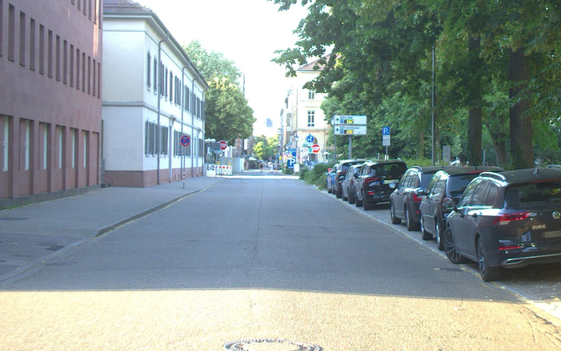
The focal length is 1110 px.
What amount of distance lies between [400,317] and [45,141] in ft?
80.4

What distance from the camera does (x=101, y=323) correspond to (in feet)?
32.9

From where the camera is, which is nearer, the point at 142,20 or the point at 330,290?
the point at 330,290

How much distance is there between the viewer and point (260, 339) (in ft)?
30.6

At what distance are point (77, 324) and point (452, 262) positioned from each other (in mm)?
9382

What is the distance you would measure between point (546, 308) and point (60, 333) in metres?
5.81

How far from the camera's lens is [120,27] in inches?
2104

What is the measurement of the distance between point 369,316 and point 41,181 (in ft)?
79.4

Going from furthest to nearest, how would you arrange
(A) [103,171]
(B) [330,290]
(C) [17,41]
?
(A) [103,171], (C) [17,41], (B) [330,290]

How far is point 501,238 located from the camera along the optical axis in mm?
14552

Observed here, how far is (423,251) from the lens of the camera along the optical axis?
66.2 ft

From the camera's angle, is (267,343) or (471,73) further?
(471,73)

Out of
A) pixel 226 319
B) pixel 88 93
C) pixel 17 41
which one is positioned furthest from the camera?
pixel 88 93

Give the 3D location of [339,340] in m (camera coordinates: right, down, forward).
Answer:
(0.50, 1.38, 9.33)

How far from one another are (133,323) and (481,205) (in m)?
7.55

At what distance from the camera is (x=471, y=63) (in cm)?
3790

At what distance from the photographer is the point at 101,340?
9.12 m

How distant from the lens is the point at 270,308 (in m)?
11.3

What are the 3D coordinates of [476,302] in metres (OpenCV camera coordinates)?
(2.23, 1.44, 12.62)

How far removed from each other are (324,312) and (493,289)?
3.86m

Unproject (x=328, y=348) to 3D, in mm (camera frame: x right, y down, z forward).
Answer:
(387, 1391, 8961)

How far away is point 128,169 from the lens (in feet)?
175

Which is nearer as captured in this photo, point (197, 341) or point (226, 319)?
point (197, 341)
